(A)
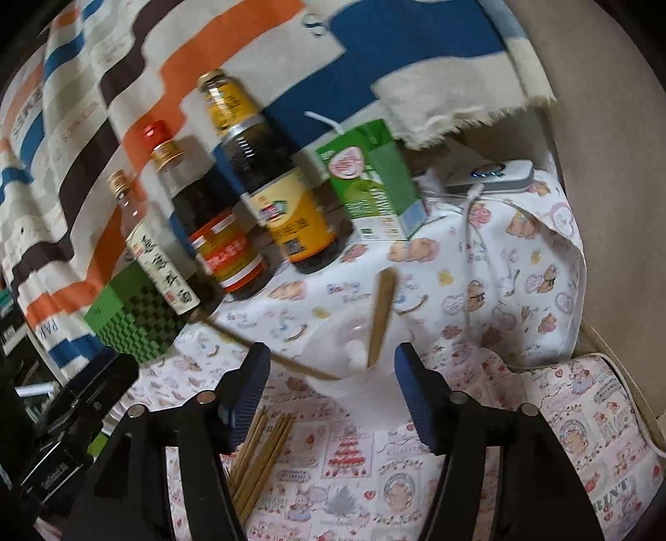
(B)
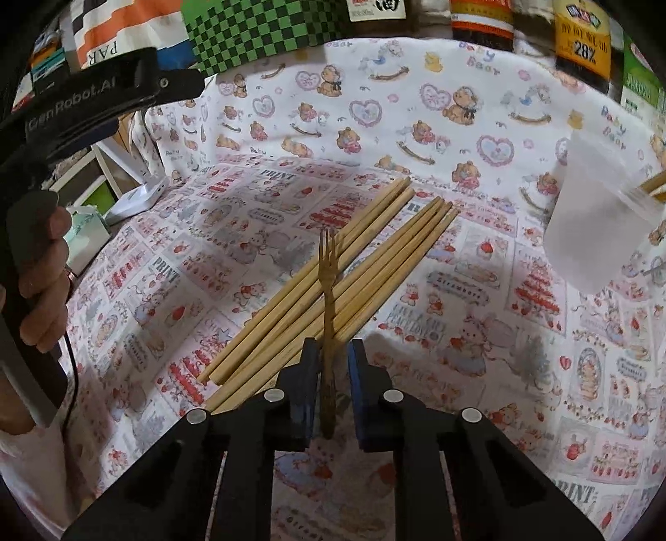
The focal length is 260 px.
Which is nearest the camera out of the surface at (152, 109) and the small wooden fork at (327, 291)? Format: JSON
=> {"value": "small wooden fork at (327, 291)"}
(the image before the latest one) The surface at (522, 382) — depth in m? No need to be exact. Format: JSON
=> {"value_m": 0.18}
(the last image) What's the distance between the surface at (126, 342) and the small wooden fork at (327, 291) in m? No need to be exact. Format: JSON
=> {"value_m": 0.18}
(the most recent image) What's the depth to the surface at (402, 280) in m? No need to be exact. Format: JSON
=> {"value_m": 0.16}
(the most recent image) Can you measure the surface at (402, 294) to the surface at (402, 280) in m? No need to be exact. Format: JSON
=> {"value_m": 0.01}
